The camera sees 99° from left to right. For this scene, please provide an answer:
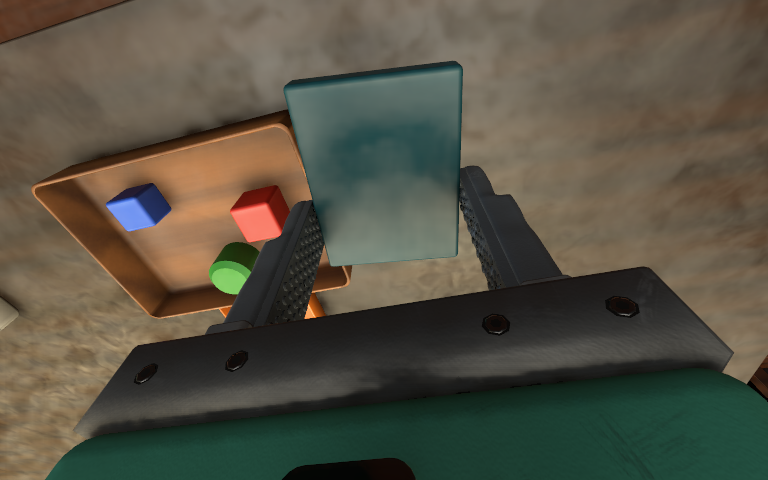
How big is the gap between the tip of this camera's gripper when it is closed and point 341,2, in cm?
16.1

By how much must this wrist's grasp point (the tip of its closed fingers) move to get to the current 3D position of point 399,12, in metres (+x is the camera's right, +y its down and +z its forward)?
(0.009, -0.138, 0.072)

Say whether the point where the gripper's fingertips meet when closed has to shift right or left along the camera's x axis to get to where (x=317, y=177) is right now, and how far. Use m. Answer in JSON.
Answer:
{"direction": "left", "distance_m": 0.028}

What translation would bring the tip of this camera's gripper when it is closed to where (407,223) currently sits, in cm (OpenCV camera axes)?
(0.9, 1.0, -0.8)

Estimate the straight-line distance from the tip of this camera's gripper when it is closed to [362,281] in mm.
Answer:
227

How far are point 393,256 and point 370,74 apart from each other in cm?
7.8

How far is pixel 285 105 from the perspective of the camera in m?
0.260

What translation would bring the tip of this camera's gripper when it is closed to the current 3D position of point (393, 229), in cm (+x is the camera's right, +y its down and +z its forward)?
(0.3, 1.2, -0.6)

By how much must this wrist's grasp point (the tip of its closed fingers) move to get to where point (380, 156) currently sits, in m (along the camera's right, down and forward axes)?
(-0.003, -0.015, -0.026)

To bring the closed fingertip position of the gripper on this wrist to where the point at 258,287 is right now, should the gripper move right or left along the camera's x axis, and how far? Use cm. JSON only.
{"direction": "left", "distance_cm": 4.1}

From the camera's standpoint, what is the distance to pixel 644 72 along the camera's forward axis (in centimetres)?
24.3

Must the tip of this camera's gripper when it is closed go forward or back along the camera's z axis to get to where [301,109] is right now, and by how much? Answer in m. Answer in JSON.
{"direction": "back", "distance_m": 0.035}

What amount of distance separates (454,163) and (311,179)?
0.187 feet

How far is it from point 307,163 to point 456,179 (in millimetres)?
59

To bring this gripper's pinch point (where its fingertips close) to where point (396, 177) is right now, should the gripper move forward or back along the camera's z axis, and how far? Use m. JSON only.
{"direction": "back", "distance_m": 0.020}

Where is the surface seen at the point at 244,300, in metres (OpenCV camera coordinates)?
(-0.043, 0.019, 0.101)

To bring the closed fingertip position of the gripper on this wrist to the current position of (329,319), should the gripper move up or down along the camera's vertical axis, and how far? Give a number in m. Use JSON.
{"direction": "down", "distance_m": 0.034}

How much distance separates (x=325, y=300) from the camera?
0.387 metres

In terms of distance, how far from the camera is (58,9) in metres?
0.852

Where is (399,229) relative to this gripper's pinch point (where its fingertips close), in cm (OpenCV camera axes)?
(0.5, 1.2, -0.6)
